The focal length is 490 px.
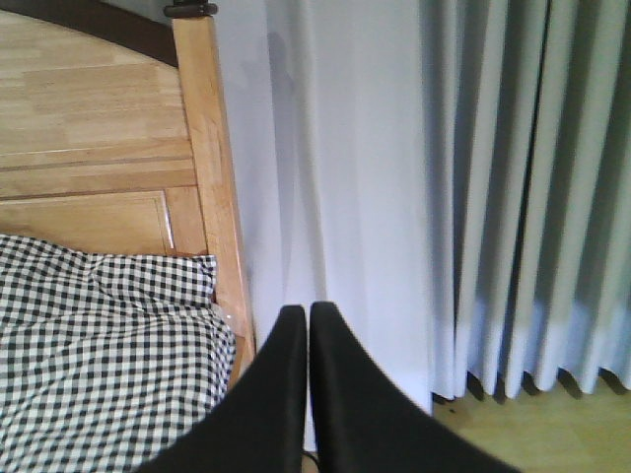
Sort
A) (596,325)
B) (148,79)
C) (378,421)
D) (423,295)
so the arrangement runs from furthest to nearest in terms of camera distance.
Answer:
(596,325) > (423,295) > (148,79) > (378,421)

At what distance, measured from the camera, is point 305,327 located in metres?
0.104

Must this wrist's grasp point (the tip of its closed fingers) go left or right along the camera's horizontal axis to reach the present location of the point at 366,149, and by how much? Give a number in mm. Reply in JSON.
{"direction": "right", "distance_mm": 124}

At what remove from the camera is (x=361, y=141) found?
101.3 cm

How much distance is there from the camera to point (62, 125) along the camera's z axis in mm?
889

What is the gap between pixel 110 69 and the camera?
2.808 ft

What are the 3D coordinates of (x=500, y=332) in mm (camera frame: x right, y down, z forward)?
(505, 304, 1291)

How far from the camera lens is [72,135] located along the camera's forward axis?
2.939 feet

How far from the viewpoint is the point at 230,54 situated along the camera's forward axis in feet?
3.179

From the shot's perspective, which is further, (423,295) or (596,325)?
(596,325)

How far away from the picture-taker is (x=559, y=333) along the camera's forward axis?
1310mm

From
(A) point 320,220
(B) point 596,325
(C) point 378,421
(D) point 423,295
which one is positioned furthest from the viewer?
(B) point 596,325

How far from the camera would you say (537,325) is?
1.327m

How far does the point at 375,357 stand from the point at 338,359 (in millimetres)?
1144

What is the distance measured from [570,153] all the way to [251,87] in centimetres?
74.8

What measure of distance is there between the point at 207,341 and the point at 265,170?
383mm

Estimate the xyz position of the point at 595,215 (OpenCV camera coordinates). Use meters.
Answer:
(0.718, -0.002, 1.232)

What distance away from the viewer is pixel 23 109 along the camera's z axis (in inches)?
34.54

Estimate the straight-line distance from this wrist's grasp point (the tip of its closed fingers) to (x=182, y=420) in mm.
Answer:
641

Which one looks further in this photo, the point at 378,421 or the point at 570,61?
the point at 570,61

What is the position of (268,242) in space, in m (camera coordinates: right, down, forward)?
(-0.084, 0.060, 1.085)

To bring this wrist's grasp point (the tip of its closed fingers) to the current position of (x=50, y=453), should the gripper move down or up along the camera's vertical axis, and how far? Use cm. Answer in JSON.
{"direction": "down", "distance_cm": 27.6}

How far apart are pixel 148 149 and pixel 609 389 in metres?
1.394

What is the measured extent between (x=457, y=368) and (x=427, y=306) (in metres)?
0.286

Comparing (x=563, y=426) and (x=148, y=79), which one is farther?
(x=563, y=426)

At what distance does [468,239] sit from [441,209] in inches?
3.99

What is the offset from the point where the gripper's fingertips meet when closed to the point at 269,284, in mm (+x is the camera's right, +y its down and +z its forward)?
(-86, 129, 1016)
